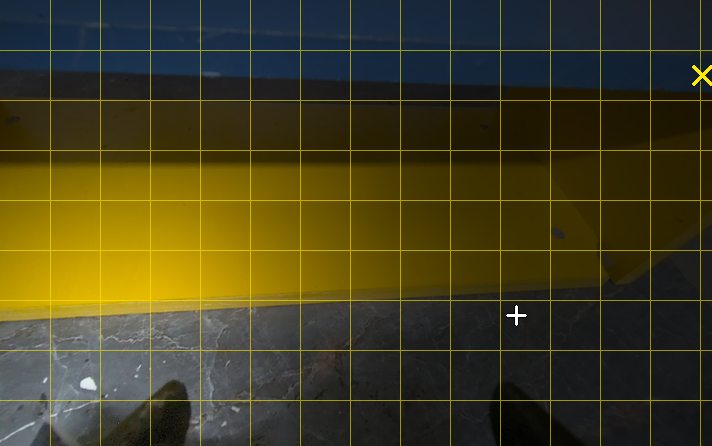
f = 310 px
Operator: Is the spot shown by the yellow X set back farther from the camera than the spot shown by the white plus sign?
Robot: No.
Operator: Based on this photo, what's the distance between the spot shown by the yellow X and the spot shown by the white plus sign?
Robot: 5.5 inches.
